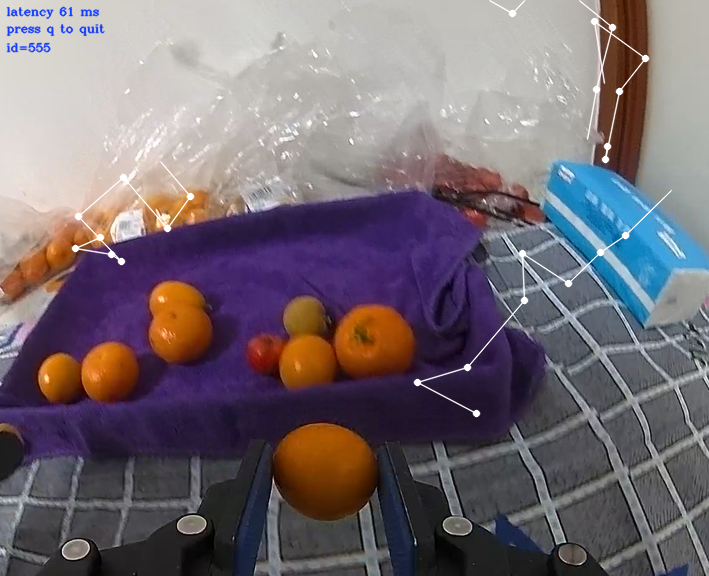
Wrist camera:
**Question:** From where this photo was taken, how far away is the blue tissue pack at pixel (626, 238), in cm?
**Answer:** 23 cm

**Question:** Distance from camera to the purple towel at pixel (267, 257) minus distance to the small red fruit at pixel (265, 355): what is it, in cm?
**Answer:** 12 cm

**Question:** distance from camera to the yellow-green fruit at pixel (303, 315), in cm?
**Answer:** 23 cm

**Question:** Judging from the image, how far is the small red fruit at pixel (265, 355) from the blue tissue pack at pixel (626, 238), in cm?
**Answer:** 26 cm

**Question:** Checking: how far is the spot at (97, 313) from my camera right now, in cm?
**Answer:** 29 cm

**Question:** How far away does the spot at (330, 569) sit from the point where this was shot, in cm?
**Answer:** 13 cm

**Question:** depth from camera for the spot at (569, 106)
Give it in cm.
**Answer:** 35 cm

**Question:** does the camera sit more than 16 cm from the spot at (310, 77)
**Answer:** yes

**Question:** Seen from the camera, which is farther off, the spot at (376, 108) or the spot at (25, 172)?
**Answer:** the spot at (25, 172)

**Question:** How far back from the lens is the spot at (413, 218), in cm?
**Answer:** 32 cm

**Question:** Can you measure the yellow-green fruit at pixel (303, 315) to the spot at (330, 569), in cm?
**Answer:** 14 cm

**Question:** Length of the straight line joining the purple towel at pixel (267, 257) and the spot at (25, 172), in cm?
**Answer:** 43 cm

